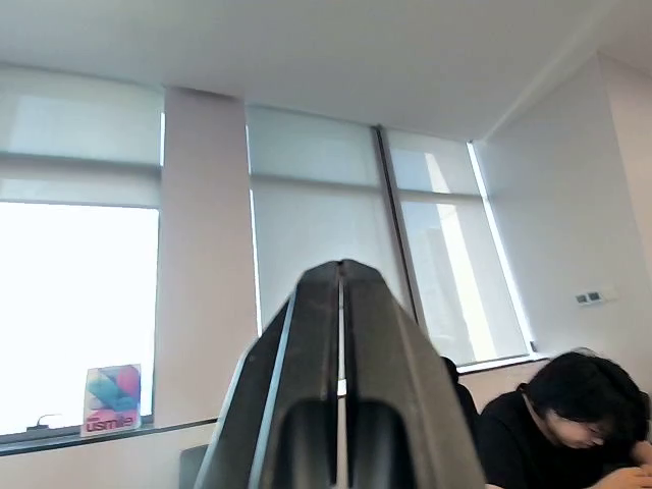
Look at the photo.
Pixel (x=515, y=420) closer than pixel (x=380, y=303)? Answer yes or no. No.
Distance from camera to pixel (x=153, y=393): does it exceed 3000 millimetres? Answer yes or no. No.
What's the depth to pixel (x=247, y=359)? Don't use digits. Sixty-one millimetres.
